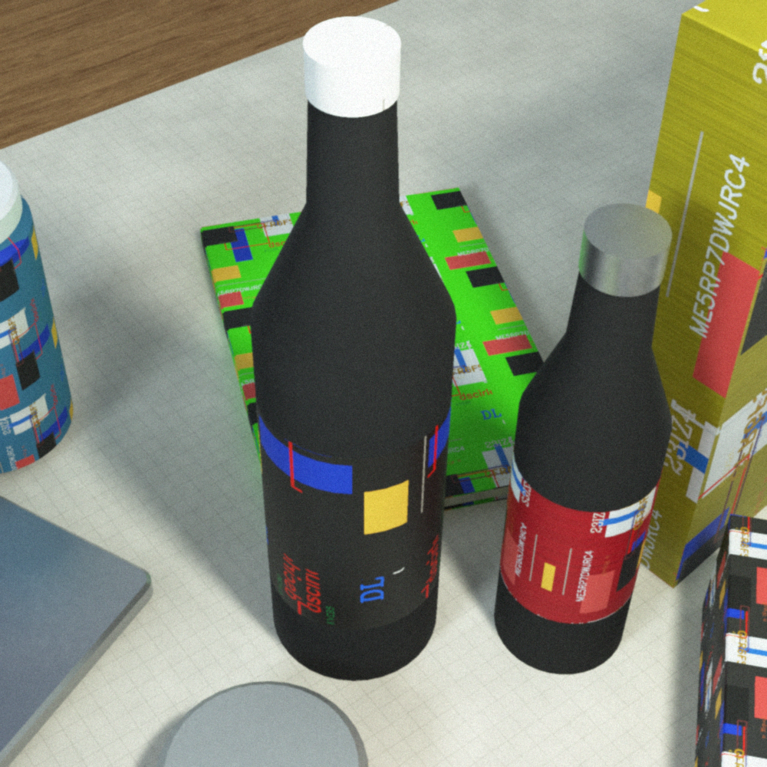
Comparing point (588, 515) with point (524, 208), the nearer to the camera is point (588, 515).
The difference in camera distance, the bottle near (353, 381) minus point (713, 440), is -9.6 centimeters.
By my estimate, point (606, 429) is 51.0 centimeters from the camera.
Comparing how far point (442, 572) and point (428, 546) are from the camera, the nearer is point (428, 546).
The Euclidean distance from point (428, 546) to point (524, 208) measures 33.7 centimeters.
